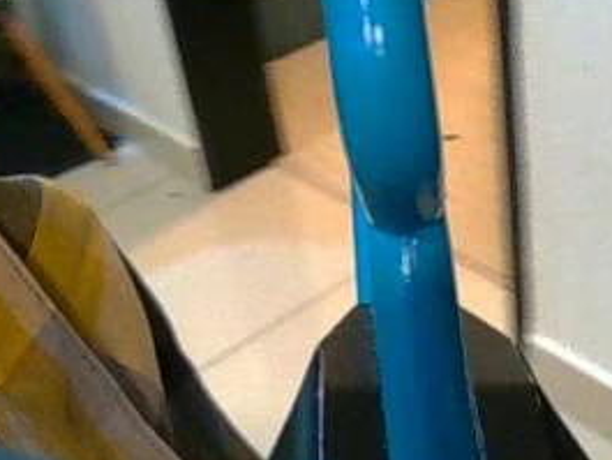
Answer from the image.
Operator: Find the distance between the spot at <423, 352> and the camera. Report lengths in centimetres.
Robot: 6.5 centimetres
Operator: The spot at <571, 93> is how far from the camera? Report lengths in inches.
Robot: 35.4 inches
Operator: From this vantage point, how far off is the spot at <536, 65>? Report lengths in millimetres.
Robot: 915 millimetres
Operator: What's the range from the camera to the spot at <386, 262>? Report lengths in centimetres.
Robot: 6.5 centimetres
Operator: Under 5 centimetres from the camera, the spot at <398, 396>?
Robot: nope
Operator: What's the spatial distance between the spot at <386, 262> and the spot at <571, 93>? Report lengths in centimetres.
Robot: 88.0 centimetres
